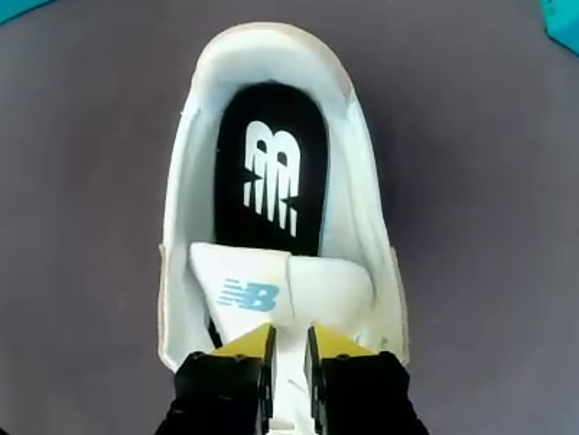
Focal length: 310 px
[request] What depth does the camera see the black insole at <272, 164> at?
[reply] around 15.4 cm
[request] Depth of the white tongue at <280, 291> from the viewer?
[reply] around 10.5 cm
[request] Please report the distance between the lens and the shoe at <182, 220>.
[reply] around 11.8 cm
